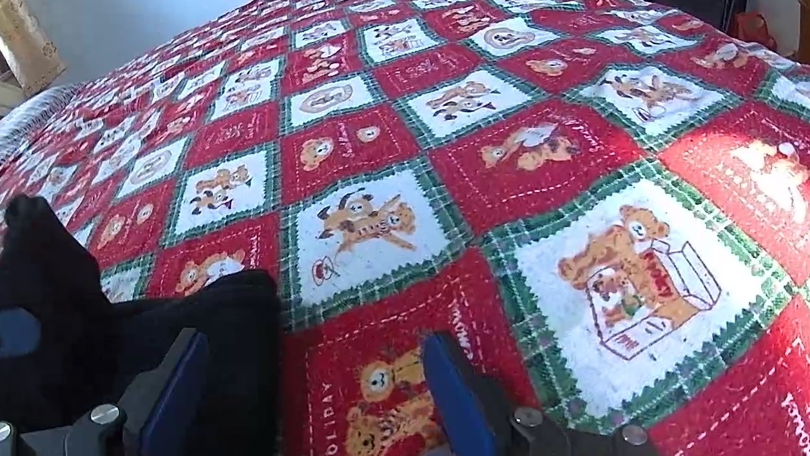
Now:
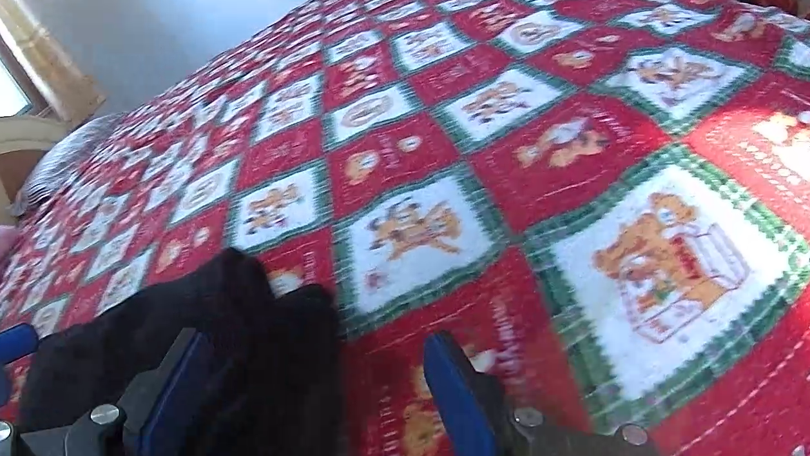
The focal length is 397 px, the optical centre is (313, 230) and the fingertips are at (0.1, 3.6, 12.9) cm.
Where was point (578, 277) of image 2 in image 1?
[542, 284]
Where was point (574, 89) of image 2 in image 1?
[545, 95]
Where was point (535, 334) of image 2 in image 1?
[494, 341]
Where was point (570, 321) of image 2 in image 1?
[532, 330]
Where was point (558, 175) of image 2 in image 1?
[525, 178]
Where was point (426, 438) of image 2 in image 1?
[371, 444]
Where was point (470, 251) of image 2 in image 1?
[425, 248]
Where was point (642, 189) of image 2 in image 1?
[613, 200]
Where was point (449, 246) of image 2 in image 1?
[403, 242]
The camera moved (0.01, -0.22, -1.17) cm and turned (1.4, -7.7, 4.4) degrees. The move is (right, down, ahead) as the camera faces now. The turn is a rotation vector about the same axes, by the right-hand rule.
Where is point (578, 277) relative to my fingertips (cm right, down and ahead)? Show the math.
In image 1: (542, 284)
Lens distortion: too large to triangulate
Depth ≈ 12.0 cm
Right of the camera ≈ 9.6 cm
Down from the camera ≈ 1.7 cm
Offset = (right, down, depth) - fingertips = (9.6, 1.7, 12.0) - (0.1, 3.6, 12.9) = (9.5, -1.9, -0.9) cm
Between the fingers? no
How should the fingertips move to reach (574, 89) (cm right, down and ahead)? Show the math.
In image 1: (545, 95)
Lens distortion: too large to triangulate
Depth ≈ 20.8 cm
Right of the camera ≈ 17.2 cm
Down from the camera ≈ -9.3 cm
Offset = (right, down, depth) - fingertips = (17.2, -9.3, 20.8) - (0.1, 3.6, 12.9) = (17.1, -12.9, 7.9) cm
Between the fingers? no
